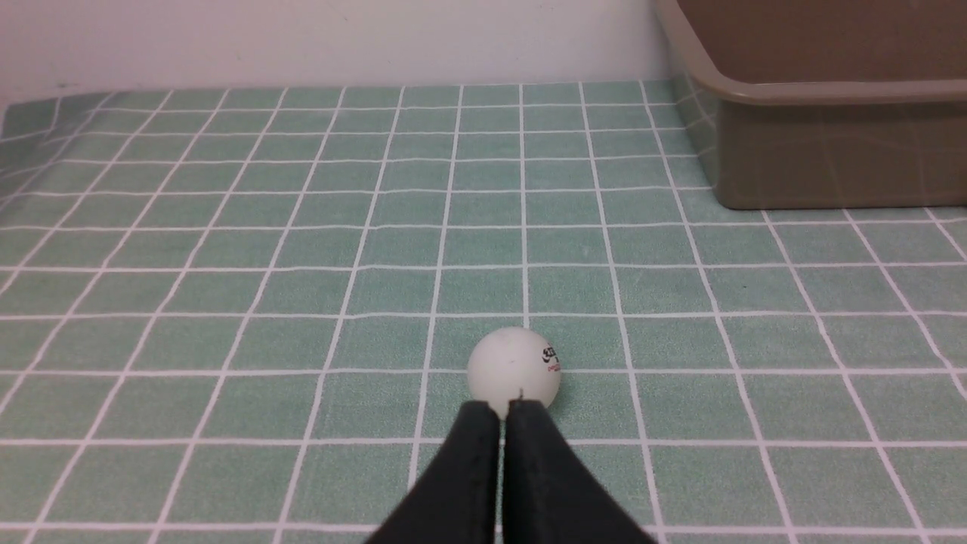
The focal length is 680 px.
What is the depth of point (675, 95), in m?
0.485
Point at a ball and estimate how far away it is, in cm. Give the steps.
Pixel: (515, 363)
Edge pixels: (468, 384), (557, 357)
Apparent size = √((557 − 468)² + (384 − 357)²) = 93 px
Physical size ≈ 3.8 cm
Distance = focal length × physical size ÷ apparent size = 680 × 3.8 ÷ 93 = 27.8 cm
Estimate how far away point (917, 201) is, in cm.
37.4
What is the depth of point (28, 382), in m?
0.307
